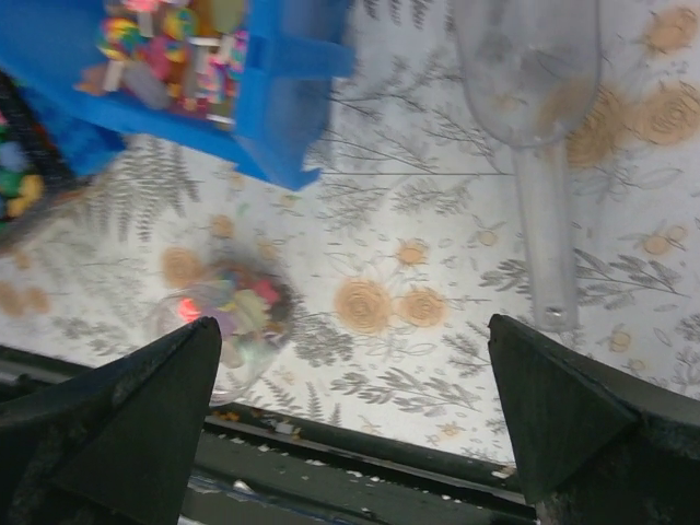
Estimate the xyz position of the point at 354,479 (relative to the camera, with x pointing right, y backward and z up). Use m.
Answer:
(0.004, -0.385, -0.178)

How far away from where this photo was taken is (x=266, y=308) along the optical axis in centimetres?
32.3

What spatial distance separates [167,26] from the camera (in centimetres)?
25.5

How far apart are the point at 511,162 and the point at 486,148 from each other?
0.016 m

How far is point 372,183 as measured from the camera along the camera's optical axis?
11.63 inches

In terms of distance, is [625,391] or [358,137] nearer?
[625,391]

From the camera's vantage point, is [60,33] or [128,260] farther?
[128,260]

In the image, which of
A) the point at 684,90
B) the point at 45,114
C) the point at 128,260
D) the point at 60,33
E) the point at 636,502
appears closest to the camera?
the point at 636,502

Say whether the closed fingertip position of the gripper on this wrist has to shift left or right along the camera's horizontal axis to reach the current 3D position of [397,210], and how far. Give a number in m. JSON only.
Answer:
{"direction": "right", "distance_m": 0.029}

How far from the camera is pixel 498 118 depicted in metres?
0.259

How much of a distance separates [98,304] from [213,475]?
0.189 meters

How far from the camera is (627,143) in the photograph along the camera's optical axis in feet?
0.797

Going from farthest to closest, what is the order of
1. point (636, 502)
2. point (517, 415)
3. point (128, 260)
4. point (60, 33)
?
point (128, 260) → point (60, 33) → point (517, 415) → point (636, 502)

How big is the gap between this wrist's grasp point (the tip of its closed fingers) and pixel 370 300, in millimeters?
176

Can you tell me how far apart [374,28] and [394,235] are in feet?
0.395

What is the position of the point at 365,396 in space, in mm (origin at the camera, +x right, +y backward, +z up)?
(12, -353, -100)

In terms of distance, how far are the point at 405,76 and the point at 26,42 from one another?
0.636ft

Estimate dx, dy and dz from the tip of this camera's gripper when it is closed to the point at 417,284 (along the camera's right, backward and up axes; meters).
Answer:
(0.043, -0.160, 0.005)

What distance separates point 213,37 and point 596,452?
25.0 centimetres

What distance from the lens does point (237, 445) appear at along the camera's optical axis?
1.367 ft

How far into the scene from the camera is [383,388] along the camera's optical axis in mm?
346

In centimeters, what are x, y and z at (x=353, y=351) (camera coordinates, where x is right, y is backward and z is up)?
(0.3, -34.3, -6.5)

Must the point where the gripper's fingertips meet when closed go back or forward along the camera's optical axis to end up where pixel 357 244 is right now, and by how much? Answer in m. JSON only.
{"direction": "forward", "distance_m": 0.164}

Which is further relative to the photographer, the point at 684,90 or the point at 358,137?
the point at 358,137

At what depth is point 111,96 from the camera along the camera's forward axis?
27.7cm

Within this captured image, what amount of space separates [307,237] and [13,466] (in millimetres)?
266

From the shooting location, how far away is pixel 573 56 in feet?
0.780
